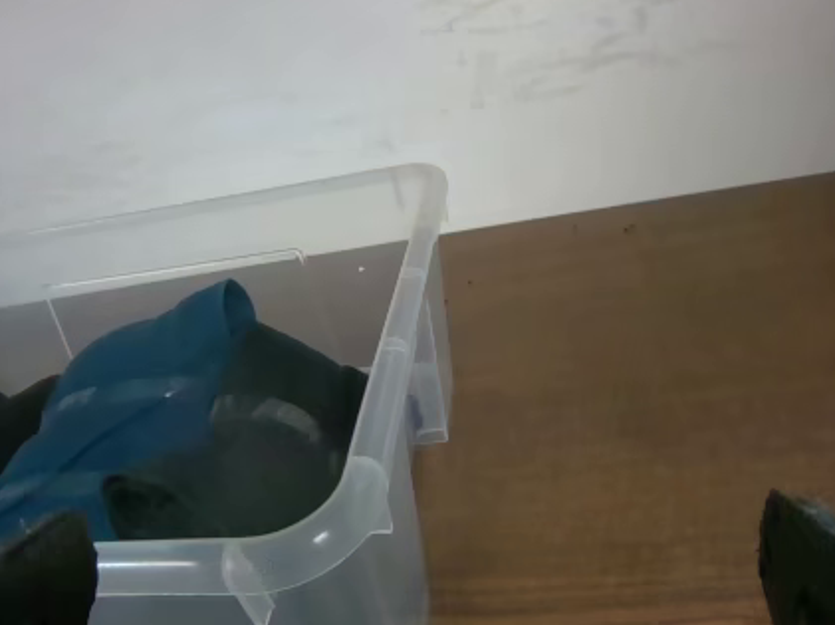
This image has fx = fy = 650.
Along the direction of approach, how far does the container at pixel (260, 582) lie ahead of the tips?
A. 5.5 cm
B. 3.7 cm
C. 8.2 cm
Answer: B. 3.7 cm
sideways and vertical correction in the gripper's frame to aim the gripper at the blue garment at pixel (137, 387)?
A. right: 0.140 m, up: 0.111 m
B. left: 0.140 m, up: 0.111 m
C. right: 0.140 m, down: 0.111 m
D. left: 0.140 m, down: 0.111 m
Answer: D. left: 0.140 m, down: 0.111 m
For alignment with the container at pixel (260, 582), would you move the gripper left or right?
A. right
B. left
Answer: B. left
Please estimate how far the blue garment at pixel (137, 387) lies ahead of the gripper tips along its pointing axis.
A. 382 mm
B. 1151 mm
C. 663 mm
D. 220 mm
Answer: D. 220 mm
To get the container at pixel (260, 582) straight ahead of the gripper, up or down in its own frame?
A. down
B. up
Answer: A. down
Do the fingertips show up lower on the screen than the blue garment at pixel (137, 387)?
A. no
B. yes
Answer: B. yes
